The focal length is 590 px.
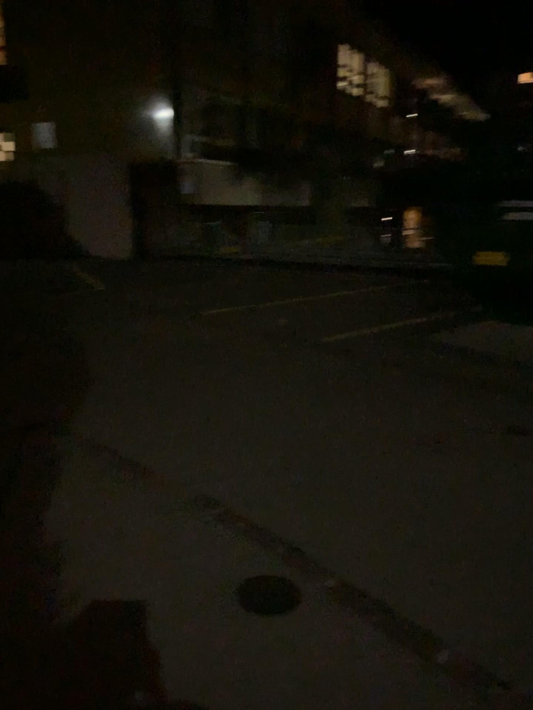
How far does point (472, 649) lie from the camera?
2.19 m

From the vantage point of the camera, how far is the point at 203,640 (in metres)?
2.17

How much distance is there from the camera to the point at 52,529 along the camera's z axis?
289 centimetres

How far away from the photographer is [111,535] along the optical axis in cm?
284

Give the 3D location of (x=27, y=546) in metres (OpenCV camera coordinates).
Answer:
(-1.10, 0.92, 2.74)

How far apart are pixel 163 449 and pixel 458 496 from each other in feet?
6.16

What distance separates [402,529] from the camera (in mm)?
3006

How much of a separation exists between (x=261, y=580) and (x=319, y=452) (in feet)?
4.92

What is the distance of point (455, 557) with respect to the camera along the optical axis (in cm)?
277

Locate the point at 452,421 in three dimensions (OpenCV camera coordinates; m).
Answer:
(1.48, 0.59, 4.68)

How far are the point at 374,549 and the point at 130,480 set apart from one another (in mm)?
1481

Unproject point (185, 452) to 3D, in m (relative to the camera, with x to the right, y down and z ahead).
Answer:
(-0.53, 0.70, 3.93)

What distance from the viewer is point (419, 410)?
494cm

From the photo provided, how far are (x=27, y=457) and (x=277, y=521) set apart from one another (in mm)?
1767

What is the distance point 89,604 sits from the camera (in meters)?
2.32

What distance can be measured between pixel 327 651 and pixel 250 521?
98 cm

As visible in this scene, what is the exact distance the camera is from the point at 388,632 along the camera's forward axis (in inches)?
89.1
